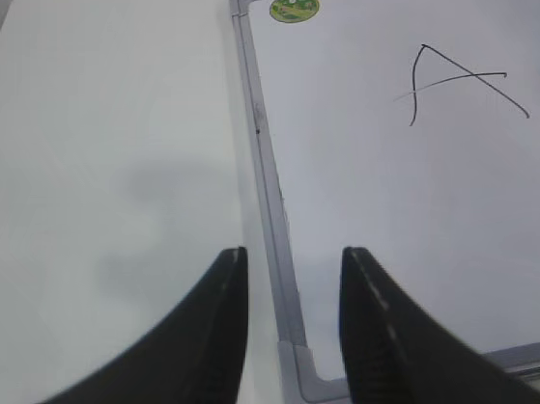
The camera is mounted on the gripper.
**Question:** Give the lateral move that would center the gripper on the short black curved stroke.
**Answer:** right by 5.7 inches

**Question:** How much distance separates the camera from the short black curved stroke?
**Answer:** ~20.0 inches

